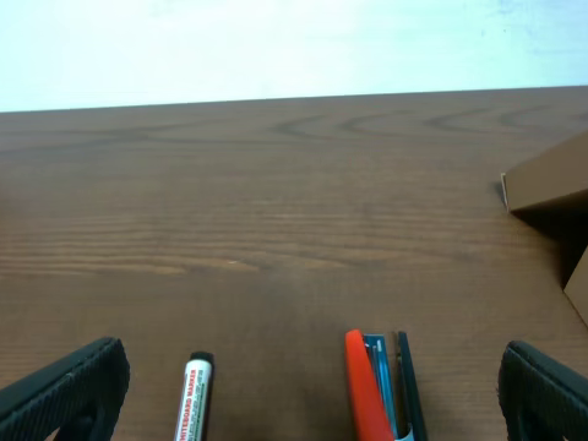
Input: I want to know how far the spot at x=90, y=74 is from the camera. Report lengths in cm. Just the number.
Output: 57.6
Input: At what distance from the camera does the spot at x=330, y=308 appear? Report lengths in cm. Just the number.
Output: 29.4
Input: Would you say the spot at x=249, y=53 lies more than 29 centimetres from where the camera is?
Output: Yes
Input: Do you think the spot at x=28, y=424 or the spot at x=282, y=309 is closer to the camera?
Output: spot at x=28, y=424
